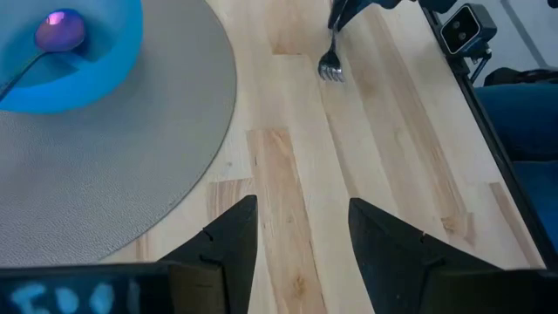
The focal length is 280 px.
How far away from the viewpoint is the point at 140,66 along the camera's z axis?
0.250 m

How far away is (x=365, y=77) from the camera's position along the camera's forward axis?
11.68 inches

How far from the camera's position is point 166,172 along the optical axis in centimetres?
22.1

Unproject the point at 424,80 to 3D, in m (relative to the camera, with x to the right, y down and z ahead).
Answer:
(0.158, -0.087, 0.311)

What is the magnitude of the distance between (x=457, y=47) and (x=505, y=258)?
231 millimetres

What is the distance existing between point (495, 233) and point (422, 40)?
8.90 inches

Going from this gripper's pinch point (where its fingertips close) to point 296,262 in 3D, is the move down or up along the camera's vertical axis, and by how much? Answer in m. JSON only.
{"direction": "down", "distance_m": 0.060}

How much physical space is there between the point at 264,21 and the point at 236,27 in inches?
1.25

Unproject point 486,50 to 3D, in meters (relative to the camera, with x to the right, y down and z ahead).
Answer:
(0.235, -0.125, 0.321)

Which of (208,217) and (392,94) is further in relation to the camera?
(392,94)

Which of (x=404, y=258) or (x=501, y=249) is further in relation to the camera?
(x=501, y=249)

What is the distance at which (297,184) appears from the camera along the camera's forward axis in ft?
0.784

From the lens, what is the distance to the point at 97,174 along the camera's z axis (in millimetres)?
210

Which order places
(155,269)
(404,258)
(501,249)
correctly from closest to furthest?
(155,269)
(404,258)
(501,249)

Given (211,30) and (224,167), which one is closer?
(224,167)

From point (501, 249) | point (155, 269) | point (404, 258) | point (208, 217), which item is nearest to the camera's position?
point (155, 269)

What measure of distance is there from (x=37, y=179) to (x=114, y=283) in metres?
0.227

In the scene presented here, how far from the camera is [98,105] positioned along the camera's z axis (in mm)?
230

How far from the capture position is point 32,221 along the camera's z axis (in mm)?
191

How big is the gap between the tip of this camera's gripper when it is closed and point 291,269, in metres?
0.122

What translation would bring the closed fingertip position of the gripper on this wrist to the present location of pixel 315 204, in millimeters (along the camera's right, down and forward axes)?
(18, 18, 126)

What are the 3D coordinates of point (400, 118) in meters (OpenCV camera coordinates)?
(0.121, -0.042, 0.285)

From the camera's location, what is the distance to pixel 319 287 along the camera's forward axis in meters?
0.212

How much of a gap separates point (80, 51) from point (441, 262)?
0.324 meters

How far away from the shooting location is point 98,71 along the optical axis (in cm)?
21.1

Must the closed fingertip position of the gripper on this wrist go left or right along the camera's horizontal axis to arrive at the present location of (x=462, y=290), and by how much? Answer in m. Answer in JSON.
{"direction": "right", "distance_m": 0.022}

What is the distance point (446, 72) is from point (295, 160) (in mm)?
219
